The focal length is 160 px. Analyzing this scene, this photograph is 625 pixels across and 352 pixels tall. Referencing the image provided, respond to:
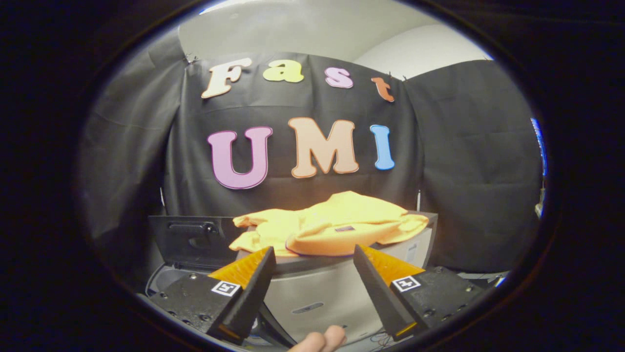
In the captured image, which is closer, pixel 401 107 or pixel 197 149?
pixel 197 149

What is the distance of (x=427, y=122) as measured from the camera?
0.88m

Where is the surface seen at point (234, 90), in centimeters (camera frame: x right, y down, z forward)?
(-41.0, -52.6, 59.5)

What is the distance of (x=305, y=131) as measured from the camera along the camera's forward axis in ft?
2.24

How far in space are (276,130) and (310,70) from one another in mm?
499

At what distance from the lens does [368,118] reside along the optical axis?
2.624 feet

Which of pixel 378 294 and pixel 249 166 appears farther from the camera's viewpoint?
pixel 249 166

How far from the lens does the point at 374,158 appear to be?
2.632 ft

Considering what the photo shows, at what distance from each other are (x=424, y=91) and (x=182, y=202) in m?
1.75

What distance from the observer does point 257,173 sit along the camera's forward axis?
654 mm

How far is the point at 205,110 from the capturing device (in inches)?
22.38

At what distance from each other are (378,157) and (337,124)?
0.30 meters

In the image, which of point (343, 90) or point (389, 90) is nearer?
point (343, 90)

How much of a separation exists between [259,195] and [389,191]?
676mm

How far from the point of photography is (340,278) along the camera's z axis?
19.3 centimetres

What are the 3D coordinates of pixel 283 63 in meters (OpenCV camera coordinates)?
(-0.188, -0.780, 0.655)

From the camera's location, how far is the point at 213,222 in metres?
0.37
